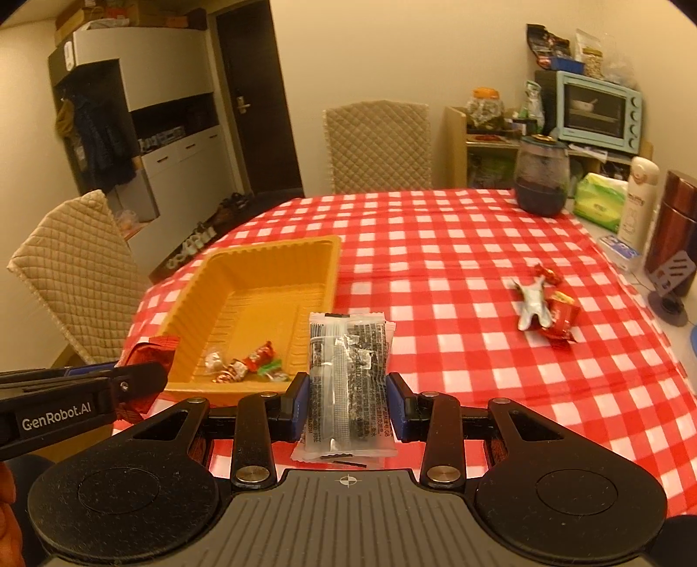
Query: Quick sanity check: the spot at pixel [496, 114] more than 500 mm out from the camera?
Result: yep
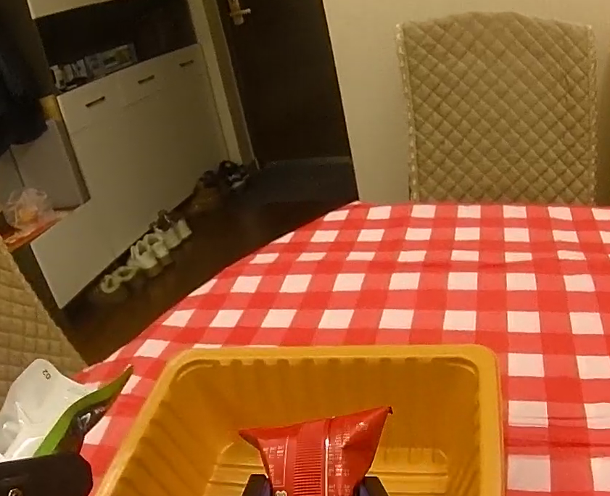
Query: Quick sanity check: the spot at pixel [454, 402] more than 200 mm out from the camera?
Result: yep
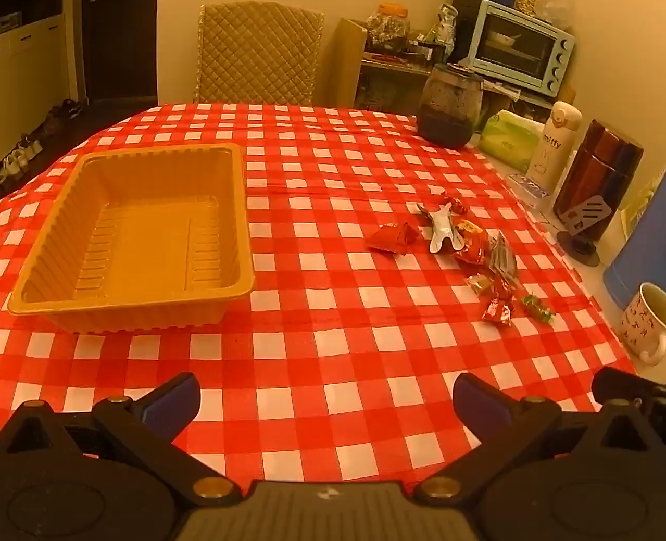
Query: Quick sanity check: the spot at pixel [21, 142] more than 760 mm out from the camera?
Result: yep
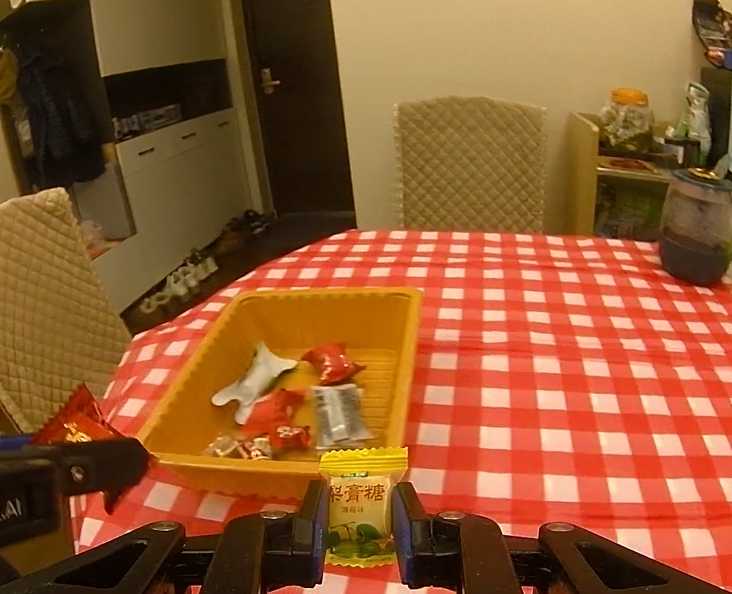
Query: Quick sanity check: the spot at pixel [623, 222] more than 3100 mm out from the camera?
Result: nope
